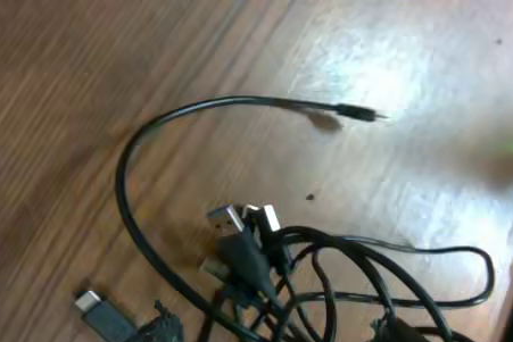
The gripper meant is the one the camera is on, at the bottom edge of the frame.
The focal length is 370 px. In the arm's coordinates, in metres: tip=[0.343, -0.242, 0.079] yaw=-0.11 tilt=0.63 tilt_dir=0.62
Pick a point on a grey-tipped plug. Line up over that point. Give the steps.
Grey-tipped plug: at (100, 313)
Going straight down, the gripper lands at: (192, 264)
Gap right in the image ≈ -0.040 m
Gap up in the image ≈ -0.017 m
Image right, in the arm's axes = (cos(yaw), sin(yaw)) = (cos(-0.11), sin(-0.11)) = (0.994, -0.110)
Image up, in the arm's axes = (-sin(yaw), cos(yaw)) = (0.110, 0.994)
Move = gap right · image right + gap up · image up = -0.040 · (0.994, -0.110) + (-0.017) · (0.110, 0.994) = (-0.042, -0.012) m
New position = tip + move = (0.343, -0.242) + (-0.042, -0.012) = (0.301, -0.254) m
Distance to move = √((-0.042)² + (-0.012)²) = 0.044 m
Lined up already (within 0.02 m)? 0.044 ≥ 0.02, so no
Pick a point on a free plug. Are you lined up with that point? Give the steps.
Free plug: at (362, 113)
Going straight down, the gripper lands at: (192, 264)
Gap right in the image ≈ 0.100 m
Gap up in the image ≈ 0.082 m
Image right, in the arm's axes = (cos(yaw), sin(yaw)) = (cos(-0.11), sin(-0.11)) = (0.994, -0.110)
Image up, in the arm's axes = (-sin(yaw), cos(yaw)) = (0.110, 0.994)
Move = gap right · image right + gap up · image up = 0.100 · (0.994, -0.110) + 0.082 · (0.110, 0.994) = (0.108, 0.071) m
New position = tip + move = (0.343, -0.242) + (0.108, 0.071) = (0.451, -0.171) m
Distance to move = √(0.108² + 0.071²) = 0.129 m
Lined up (within 0.02 m)? 0.129 ≥ 0.02, so no
